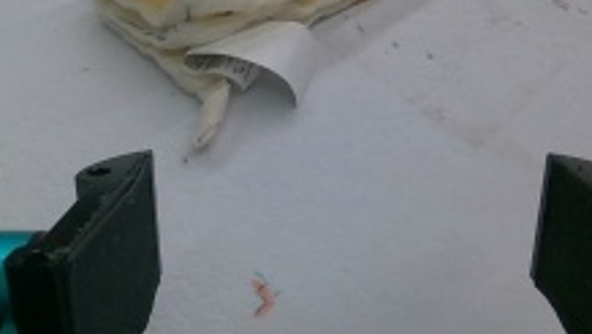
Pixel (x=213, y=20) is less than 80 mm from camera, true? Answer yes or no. no
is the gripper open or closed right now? It's open, with the two jaws well apart.
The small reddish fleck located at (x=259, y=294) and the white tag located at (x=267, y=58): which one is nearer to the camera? the small reddish fleck
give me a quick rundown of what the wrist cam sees Two dark gripper jaws sit at the left and right edges over a whitish, slightly marked surface. A cream-colored piece of fabric with a white printed tag is at the top, partly out of frame. There's a small reddish mark near the bottom and a bit of teal at the left edge.
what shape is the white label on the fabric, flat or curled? It's curled over into a curved flap.
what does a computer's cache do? It keeps frequently used data somewhere quick to reach so it doesn't have to be fetched from slower storage each time.
